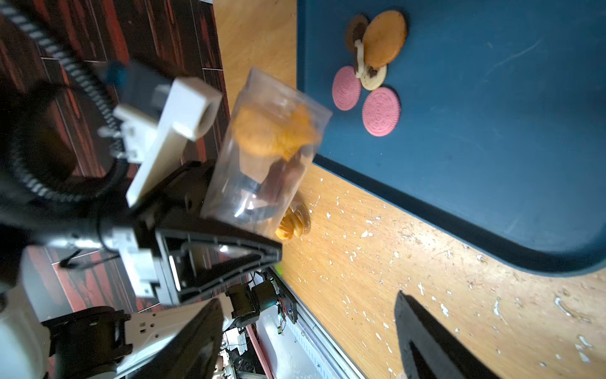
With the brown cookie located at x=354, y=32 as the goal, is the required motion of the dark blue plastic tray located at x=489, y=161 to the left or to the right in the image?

left

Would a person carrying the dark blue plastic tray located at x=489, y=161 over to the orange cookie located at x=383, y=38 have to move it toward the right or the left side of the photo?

left

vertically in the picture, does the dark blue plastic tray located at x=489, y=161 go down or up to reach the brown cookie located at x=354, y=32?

up

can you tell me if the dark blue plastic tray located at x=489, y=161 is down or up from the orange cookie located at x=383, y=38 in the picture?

down

